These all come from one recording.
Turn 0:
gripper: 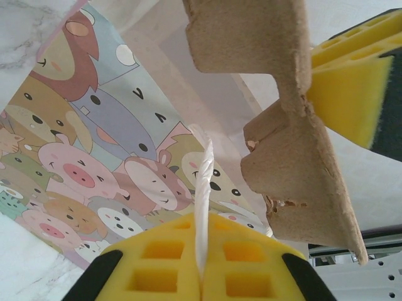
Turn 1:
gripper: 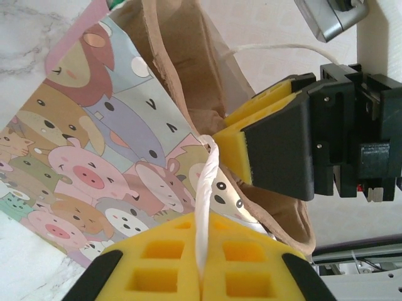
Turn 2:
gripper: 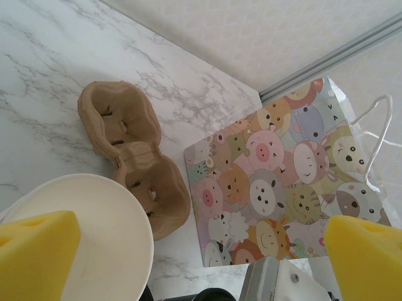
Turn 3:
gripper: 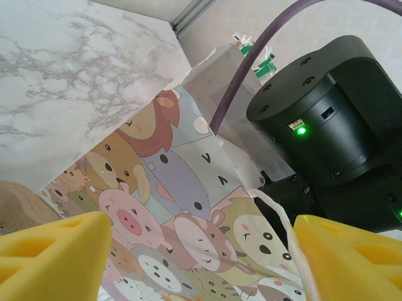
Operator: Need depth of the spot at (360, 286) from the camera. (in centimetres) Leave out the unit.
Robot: 5.7
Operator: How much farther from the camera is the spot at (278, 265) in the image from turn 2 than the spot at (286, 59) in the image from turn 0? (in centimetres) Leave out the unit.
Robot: 9.2
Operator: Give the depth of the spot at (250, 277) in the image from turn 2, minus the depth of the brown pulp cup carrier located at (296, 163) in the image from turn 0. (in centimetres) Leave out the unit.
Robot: 7.1
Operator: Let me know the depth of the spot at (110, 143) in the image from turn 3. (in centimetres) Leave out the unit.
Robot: 16.7
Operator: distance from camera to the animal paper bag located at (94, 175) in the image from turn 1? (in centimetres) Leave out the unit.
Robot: 17.5
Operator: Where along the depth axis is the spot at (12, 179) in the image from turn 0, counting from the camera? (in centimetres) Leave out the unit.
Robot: 21.4
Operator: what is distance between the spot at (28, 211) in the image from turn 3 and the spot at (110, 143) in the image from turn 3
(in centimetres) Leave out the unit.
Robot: 14.4
